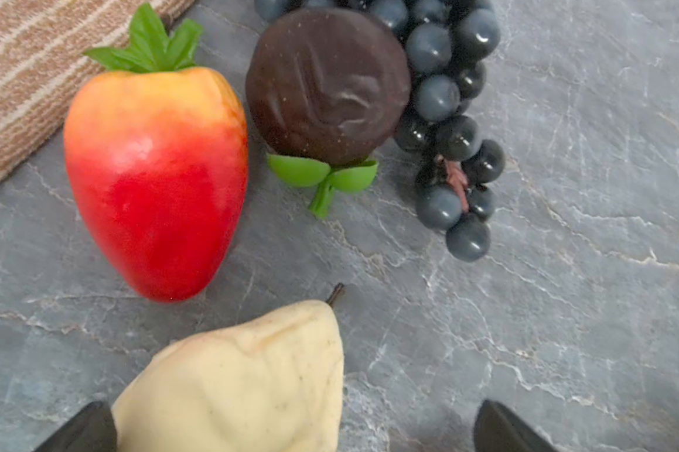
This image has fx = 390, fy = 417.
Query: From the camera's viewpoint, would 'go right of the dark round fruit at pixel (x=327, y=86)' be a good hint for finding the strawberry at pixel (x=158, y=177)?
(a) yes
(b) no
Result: (b) no
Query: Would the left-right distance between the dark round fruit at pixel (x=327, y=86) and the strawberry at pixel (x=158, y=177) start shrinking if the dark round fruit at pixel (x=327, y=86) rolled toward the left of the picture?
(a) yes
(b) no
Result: (a) yes
